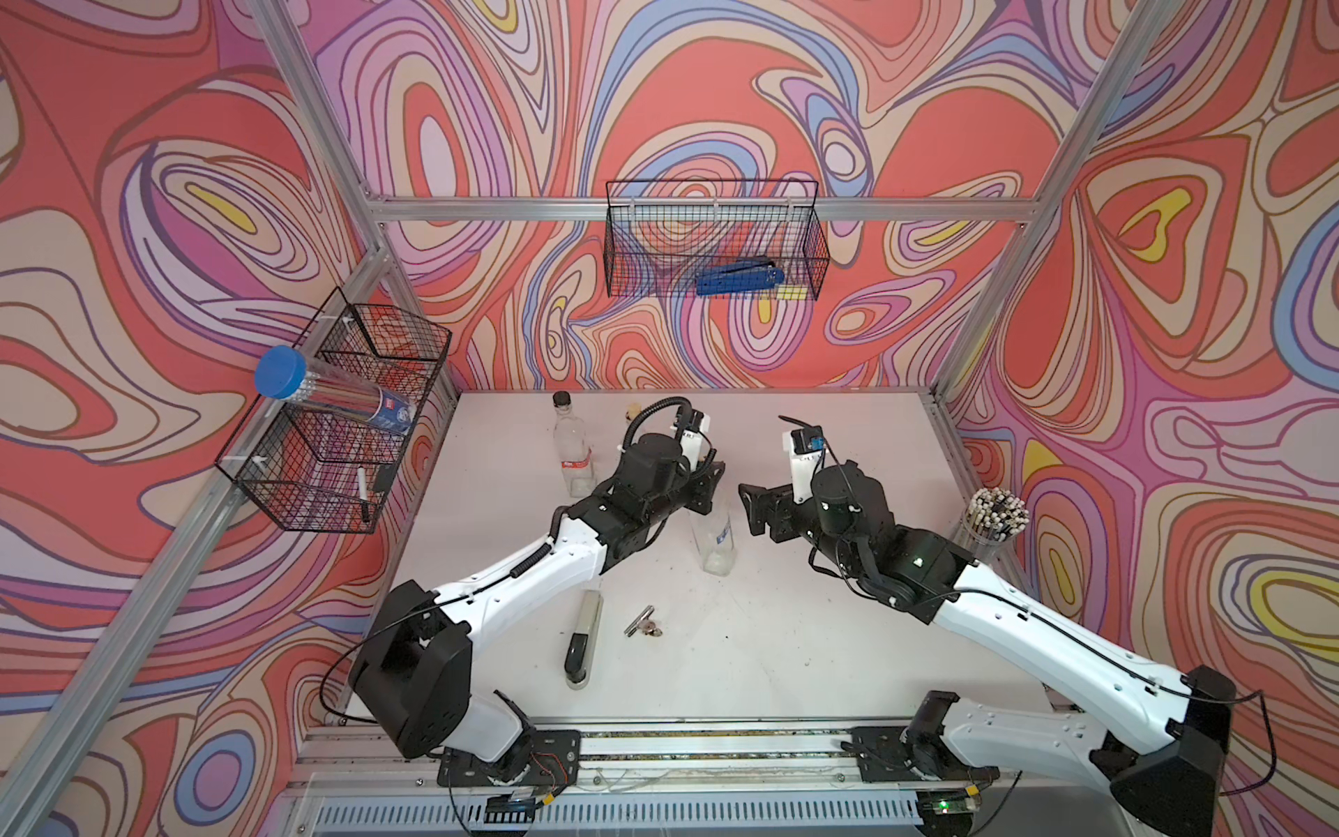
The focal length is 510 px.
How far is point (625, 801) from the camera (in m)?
0.721
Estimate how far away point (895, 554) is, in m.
0.529
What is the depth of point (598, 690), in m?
0.824
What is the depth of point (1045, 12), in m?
0.726
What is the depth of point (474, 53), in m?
0.757
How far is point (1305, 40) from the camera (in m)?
0.540
